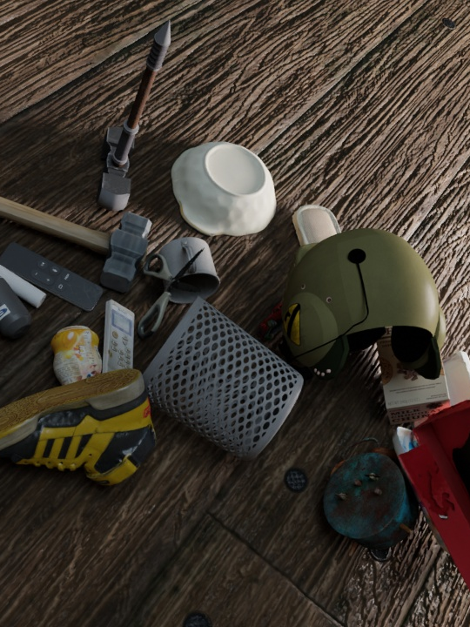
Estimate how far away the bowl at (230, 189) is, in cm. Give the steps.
Edges: (172, 187), (275, 188)
Physical size across the view: about 17.2 cm
Size in pixels = sqrt((275 - 172)^2 + (188 - 187)^2) = 103 px
Focal length: about 800 px
Depth = focal length * physical size / size in pixels = 800 * 17.2 / 103 = 133.6 cm
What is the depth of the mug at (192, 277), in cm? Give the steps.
Edges: (172, 240), (192, 302)
Physical size across the view: about 9.6 cm
Size in pixels = sqrt((192 - 172)^2 + (302 - 240)^2) = 65 px
Depth = focal length * physical size / size in pixels = 800 * 9.6 / 65 = 118.2 cm
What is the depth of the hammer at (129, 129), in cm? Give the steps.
Edges: (162, 25), (112, 210)
Physical size across the view: about 27.6 cm
Size in pixels = sqrt((162 - 112)^2 + (210 - 25)^2) = 192 px
Depth = focal length * physical size / size in pixels = 800 * 27.6 / 192 = 115.0 cm
